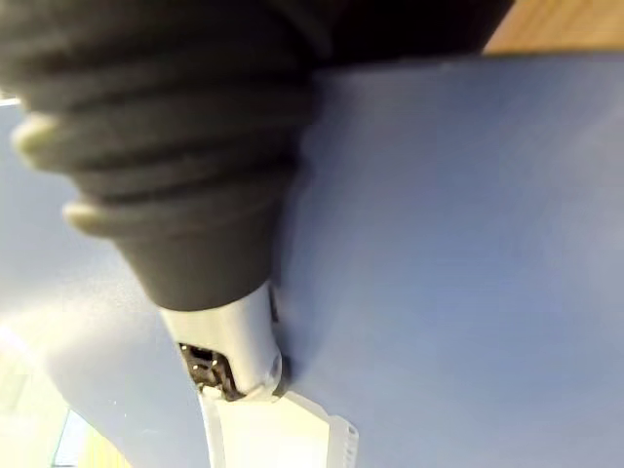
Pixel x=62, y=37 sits nine centimetres from the camera.
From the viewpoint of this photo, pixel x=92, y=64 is nine centimetres away.
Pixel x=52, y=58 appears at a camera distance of nine centimetres.
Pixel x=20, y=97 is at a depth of nine centimetres.
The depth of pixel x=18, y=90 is nine centimetres.
